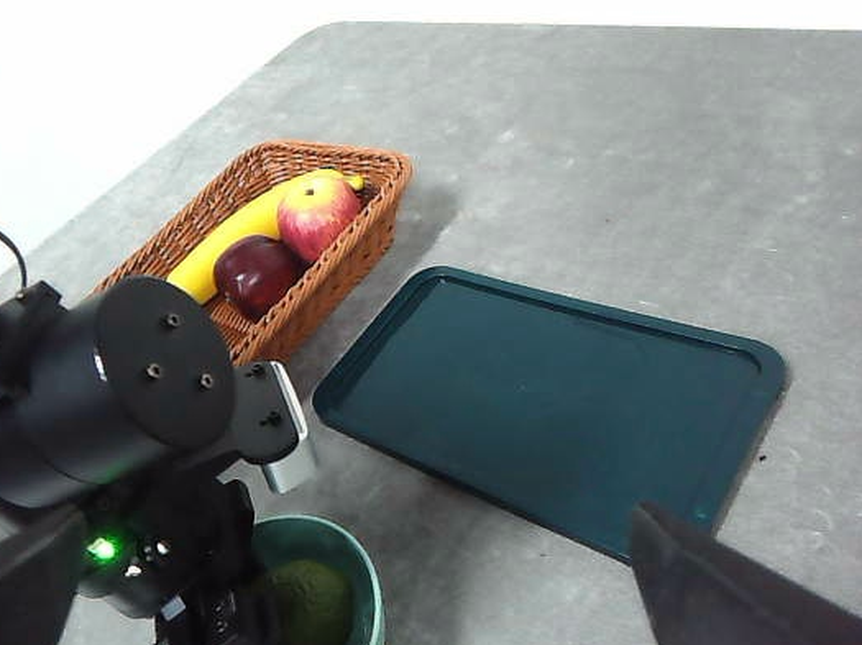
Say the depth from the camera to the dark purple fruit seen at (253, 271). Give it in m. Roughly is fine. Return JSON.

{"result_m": 0.57}

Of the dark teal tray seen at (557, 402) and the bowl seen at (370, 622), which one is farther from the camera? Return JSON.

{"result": "dark teal tray"}

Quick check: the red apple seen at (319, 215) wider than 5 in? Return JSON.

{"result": false}

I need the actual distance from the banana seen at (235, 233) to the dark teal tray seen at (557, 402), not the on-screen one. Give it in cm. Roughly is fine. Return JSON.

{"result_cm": 30}

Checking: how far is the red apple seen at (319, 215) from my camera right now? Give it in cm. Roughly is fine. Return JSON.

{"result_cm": 57}

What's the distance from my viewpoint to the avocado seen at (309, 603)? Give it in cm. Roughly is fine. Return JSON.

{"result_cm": 37}

